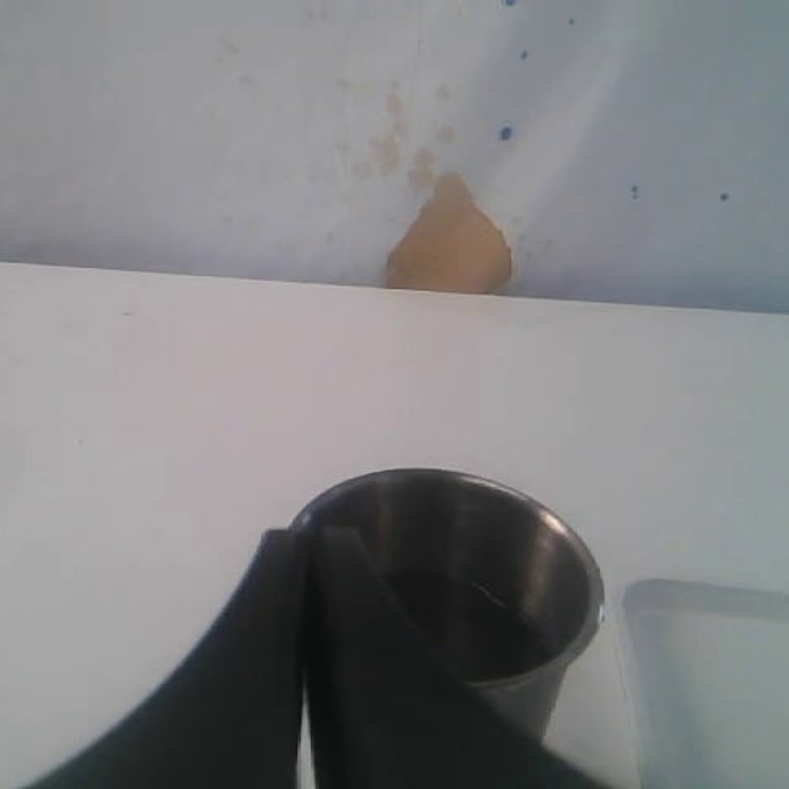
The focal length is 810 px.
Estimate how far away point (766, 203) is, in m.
0.690
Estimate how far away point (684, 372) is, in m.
0.603
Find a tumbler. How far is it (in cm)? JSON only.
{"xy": [495, 576], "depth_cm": 26.5}
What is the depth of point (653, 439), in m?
0.515
